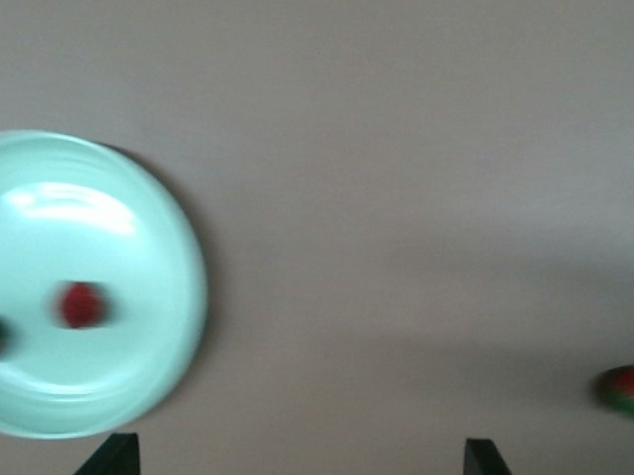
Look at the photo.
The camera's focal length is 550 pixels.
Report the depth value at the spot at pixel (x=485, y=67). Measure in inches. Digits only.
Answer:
14.1
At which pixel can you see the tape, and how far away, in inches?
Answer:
tape not visible
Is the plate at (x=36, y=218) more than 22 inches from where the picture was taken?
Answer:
no
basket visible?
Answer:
no
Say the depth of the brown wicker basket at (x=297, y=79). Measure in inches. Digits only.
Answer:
no brown wicker basket in this image
